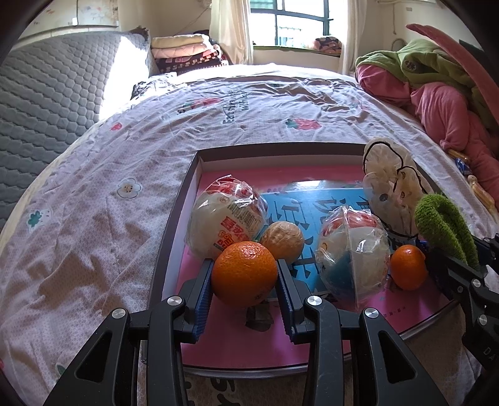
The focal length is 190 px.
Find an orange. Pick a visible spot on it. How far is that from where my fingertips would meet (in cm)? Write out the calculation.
Where the fingertips would meet: pixel (246, 264), depth ≈ 13.1 cm
Orange: pixel (245, 271), depth ≈ 9.4 cm
Forward = object depth − fingertip depth = 9.4 − 13.1 = -3.7 cm
Right of the fingertips ≈ 0.0 cm
Down from the fingertips ≈ -0.6 cm
Total distance = √(forward² + right² + down²) = √((-3.7)² + 0.0² + (-0.6)²) = 3.7 cm
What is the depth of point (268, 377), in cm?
8.3
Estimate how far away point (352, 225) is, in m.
0.100
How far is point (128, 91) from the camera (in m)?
0.810
